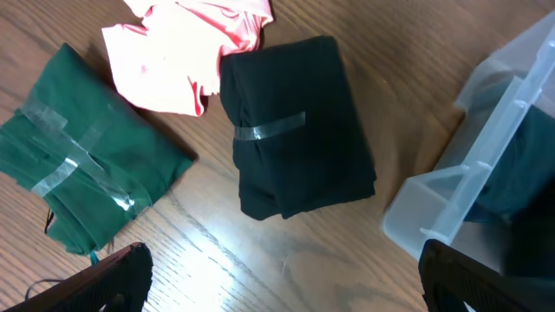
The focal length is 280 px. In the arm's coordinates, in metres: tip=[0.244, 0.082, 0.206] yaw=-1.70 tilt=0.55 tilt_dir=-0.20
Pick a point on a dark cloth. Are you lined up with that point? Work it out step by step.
Dark cloth: at (305, 167)
Where the gripper would land: (270, 208)
Gap right in the picture: about 0.033 m
Gap up in the picture: about 0.040 m
Picture right, in the arm's axes = (cos(yaw), sin(yaw)) = (cos(-1.70), sin(-1.70)) = (-0.129, -0.992)
Picture up, in the arm's axes = (-sin(yaw), cos(yaw)) = (0.992, -0.129)
Move = gap right * picture right + gap up * picture up = 0.033 * (-0.129, -0.992) + 0.040 * (0.992, -0.129) = (0.035, -0.038) m
New position = tip + move = (0.244, 0.082) + (0.035, -0.038) = (0.279, 0.044) m
Distance to move = sqrt(0.035^2 + (-0.038)^2) = 0.052 m
Lined up (within 0.02 m)? 0.052 >= 0.02, so no
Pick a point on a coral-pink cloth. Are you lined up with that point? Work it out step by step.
Coral-pink cloth: at (165, 55)
Where the gripper would land: (270, 208)
Gap right in the picture: about -0.113 m
Gap up in the picture: about 0.159 m
Picture right, in the arm's axes = (cos(yaw), sin(yaw)) = (cos(-1.70), sin(-1.70)) = (-0.129, -0.992)
Picture up, in the arm's axes = (-sin(yaw), cos(yaw)) = (0.992, -0.129)
Move = gap right * picture right + gap up * picture up = -0.113 * (-0.129, -0.992) + 0.159 * (0.992, -0.129) = (0.172, 0.092) m
New position = tip + move = (0.244, 0.082) + (0.172, 0.092) = (0.416, 0.174) m
Distance to move = sqrt(0.172^2 + 0.092^2) = 0.195 m
Lined up (within 0.02 m)? 0.195 >= 0.02, so no
